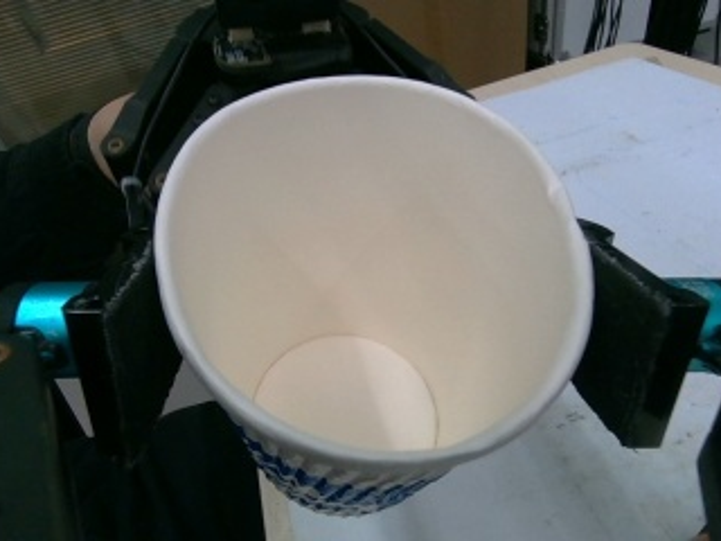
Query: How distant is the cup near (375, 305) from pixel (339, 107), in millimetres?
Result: 59mm
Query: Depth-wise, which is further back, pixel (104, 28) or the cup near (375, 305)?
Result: pixel (104, 28)
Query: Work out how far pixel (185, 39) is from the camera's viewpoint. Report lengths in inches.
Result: 6.5in
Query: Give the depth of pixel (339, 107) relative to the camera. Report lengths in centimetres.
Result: 10.3cm
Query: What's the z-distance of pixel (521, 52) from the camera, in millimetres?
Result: 2077mm
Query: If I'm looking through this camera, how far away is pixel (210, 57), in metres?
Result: 0.169m
